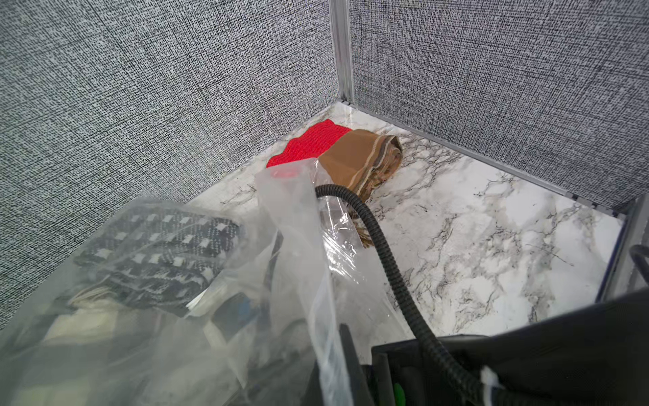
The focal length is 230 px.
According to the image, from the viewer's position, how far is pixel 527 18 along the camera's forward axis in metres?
0.378

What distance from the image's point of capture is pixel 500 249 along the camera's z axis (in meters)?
0.377

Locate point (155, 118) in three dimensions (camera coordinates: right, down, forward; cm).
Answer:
(-35.7, -16.8, 46.1)

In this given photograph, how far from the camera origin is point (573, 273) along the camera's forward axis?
0.343 metres

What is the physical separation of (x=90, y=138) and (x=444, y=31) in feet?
2.335

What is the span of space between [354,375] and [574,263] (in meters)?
0.469

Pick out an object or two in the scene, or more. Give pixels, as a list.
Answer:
- bag (291, 211)

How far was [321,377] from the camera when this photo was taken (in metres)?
0.067

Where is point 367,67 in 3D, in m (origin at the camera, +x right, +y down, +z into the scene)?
(0.107, -0.373, 0.650)

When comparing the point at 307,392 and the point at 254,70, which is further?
the point at 254,70

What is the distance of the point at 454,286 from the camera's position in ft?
1.155

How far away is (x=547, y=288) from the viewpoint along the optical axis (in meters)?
0.336

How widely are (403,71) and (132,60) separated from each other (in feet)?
1.886

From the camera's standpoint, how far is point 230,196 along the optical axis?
529 mm

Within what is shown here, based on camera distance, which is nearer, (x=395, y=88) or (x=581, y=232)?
(x=581, y=232)

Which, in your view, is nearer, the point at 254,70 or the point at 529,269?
the point at 529,269

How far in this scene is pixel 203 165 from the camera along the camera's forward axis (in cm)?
56.4

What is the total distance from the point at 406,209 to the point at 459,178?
137 mm
